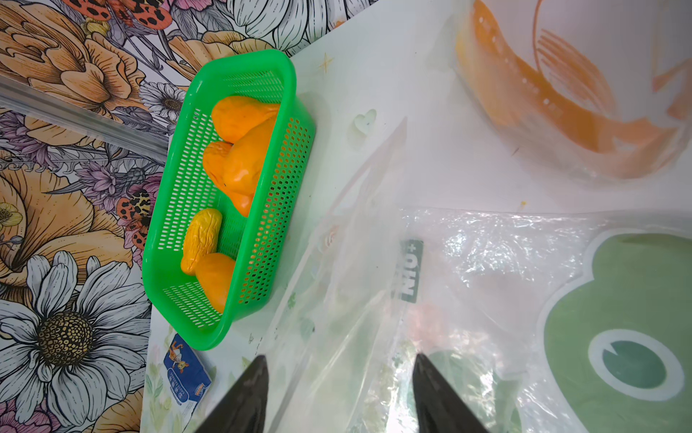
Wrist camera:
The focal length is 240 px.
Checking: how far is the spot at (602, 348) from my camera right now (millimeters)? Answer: Approximately 189 mm.
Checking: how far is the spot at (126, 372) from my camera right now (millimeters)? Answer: Approximately 561 mm.
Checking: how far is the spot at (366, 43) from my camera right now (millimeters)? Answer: Approximately 350 mm.
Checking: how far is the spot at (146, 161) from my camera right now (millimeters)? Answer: Approximately 650 mm.
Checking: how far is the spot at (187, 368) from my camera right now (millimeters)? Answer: Approximately 425 mm.
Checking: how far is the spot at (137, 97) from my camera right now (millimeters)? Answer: Approximately 519 mm.
